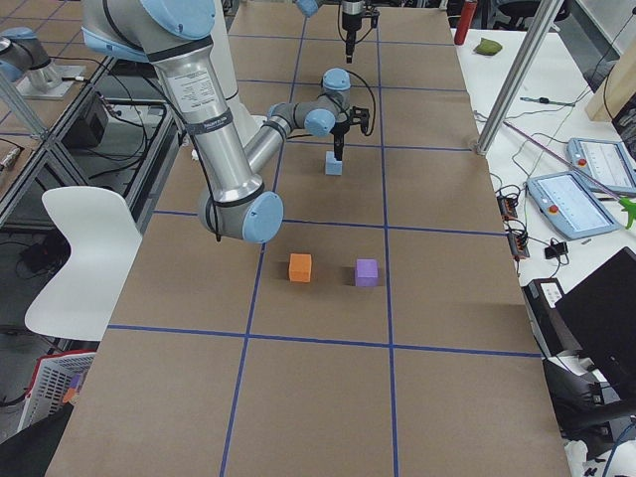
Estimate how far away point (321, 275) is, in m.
1.123
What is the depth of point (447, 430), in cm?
88.5
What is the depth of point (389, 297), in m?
1.083
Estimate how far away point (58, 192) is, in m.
1.413
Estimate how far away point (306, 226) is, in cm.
122.9
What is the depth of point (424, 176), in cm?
137.0
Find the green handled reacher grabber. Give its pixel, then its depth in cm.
(629, 206), 130.8 cm
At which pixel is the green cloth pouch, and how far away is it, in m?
(486, 47), 2.041 m
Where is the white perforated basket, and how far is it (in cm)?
(58, 377), 166.3 cm
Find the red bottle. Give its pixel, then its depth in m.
(466, 18), 1.987 m
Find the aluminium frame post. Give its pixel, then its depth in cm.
(520, 77), 115.7 cm
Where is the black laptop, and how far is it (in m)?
(600, 310), 0.864 m
